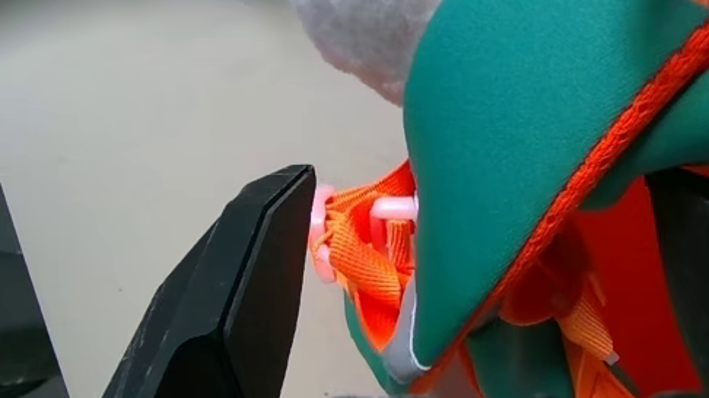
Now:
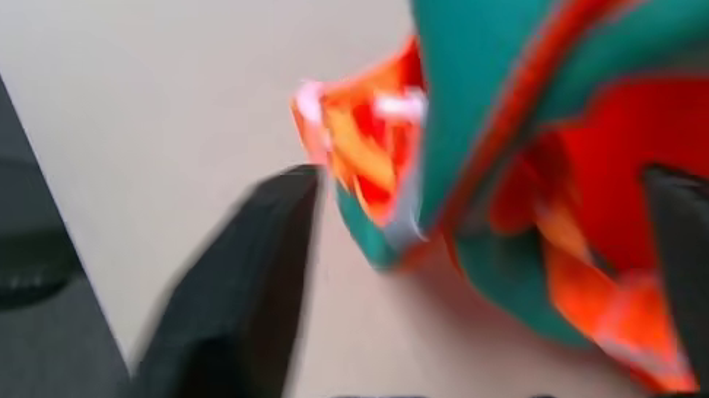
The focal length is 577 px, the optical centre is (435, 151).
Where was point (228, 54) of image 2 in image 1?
[234, 148]
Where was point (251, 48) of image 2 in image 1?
[258, 142]
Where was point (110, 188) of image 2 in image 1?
[104, 292]
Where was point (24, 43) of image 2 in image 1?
[27, 136]
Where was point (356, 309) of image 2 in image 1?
out of view
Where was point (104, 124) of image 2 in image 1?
[102, 222]
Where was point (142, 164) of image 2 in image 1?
[139, 265]
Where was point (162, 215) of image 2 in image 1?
hidden
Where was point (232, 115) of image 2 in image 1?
hidden
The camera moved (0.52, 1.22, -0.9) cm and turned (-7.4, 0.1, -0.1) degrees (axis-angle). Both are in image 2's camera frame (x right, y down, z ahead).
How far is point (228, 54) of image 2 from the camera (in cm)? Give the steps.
Same point in image 1: (234, 148)
Lens distortion: small
With the camera's turn undone = (234, 148) rotated by (7.4, -0.1, 0.1) degrees = (231, 73)
Disparity in y = 73 − 54 = 19 px
Pixels from centre = 73 − 151 = -78 px
Depth = (focal length × move down − pixels from centre × move ahead) / disparity = (577 × 1.22 − (-78) × (-0.9)) / 19 = (703.94 − 70.2) / 19 = 633.74 / 19 = 33.4 cm
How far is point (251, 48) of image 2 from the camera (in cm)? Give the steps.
Same point in image 1: (258, 142)
Lens distortion: small
With the camera's turn undone = (258, 142) rotated by (7.4, -0.1, 0.1) degrees = (255, 67)
Disparity in y = 67 − 48 = 19 px
Pixels from centre = 67 − 151 = -84 px
Depth = (focal length × move down − pixels from centre × move ahead) / disparity = (577 × 1.22 − (-84) × (-0.9)) / 19 = (703.94 − 75.6) / 19 = 628.34 / 19 = 33.1 cm
